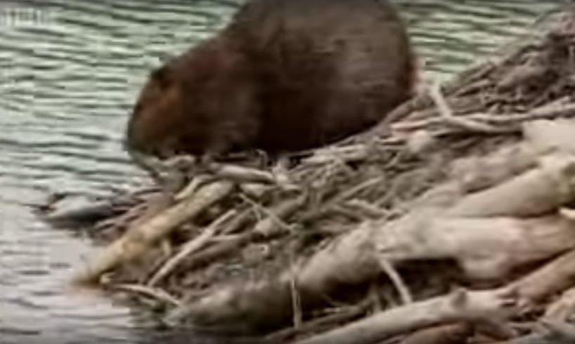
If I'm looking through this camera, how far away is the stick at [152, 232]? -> 372.8 centimeters
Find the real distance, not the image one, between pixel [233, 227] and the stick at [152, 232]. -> 16.4 centimeters
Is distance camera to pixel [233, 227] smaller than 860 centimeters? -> yes
